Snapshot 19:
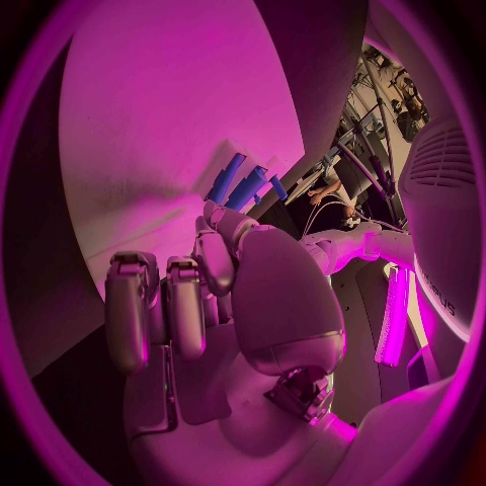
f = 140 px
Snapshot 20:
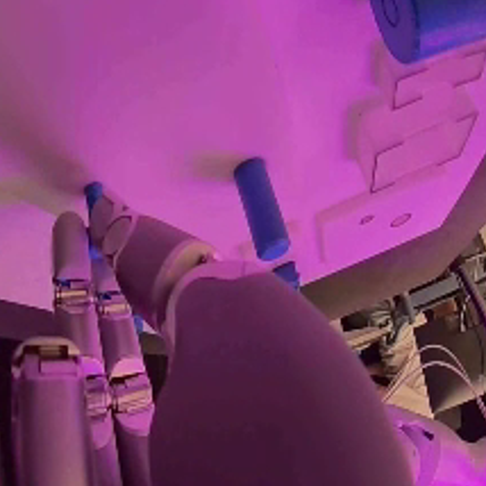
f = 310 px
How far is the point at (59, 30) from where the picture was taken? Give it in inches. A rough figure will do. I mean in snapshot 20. 3 in.
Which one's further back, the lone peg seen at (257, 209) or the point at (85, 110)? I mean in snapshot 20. The lone peg seen at (257, 209) is further away.
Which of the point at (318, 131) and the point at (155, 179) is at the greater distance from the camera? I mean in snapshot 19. The point at (318, 131) is further.
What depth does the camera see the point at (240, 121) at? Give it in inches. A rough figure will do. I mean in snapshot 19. The camera is 4 in from the point at (240, 121).
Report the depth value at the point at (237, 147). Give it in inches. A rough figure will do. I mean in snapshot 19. 4 in.
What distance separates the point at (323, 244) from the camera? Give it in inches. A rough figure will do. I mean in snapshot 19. The camera is 14 in from the point at (323, 244).
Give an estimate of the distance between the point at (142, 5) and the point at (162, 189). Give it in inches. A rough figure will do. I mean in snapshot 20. Approximately 3 in.
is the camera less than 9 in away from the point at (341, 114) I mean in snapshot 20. Yes.
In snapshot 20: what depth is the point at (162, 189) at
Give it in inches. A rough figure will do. Maybe 6 in.
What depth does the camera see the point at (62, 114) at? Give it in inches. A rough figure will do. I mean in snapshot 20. Somewhere near 4 in.
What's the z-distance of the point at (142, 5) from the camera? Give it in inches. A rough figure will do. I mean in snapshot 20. 3 in from the camera.
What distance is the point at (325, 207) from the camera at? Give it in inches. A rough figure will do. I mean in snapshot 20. Somewhere near 9 in.
